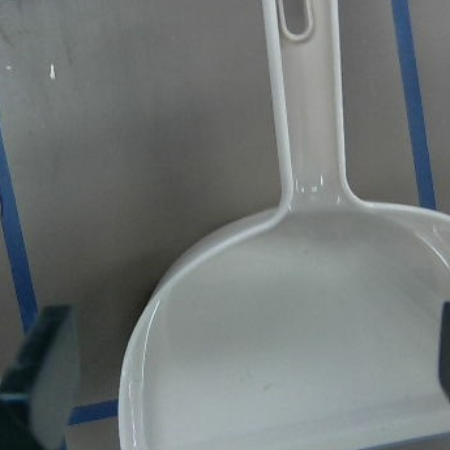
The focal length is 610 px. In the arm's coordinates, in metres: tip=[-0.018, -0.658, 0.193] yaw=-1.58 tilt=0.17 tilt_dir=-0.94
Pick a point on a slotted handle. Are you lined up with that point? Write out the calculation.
Slotted handle: at (312, 106)
Where the gripper would land: (194, 195)
Offset right in the image ≈ 0.052 m
Offset up in the image ≈ 0.050 m
Image right, in the arm's axes = (cos(yaw), sin(yaw)) = (cos(-1.58), sin(-1.58)) = (-0.009, -1.000)
Image up, in the arm's axes = (-sin(yaw), cos(yaw)) = (1.000, -0.009)
Move = offset right × image right + offset up × image up = 0.052 × (-0.009, -1.000) + 0.050 × (1.000, -0.009) = (0.050, -0.052) m
Goal = tip + move = (-0.018, -0.658) + (0.050, -0.052) = (0.032, -0.710) m
Length of the move = √(0.050² + (-0.052)²) = 0.072 m
Lined up (within 0.02 m)? 0.072 ≥ 0.02, so no
